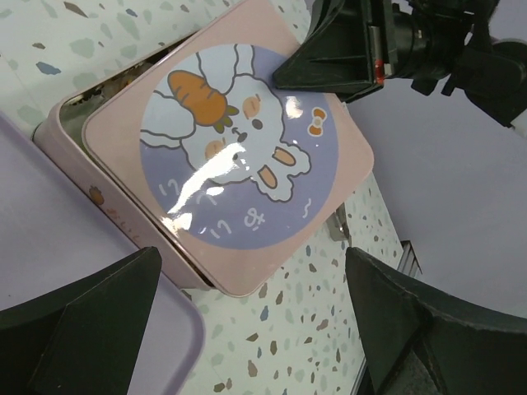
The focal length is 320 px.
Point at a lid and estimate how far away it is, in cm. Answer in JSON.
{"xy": [239, 164], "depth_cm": 25.6}
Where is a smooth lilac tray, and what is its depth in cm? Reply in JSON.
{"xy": [58, 239], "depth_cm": 23.1}
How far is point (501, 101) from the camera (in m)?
0.283
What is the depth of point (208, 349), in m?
0.314
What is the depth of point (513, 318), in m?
0.069
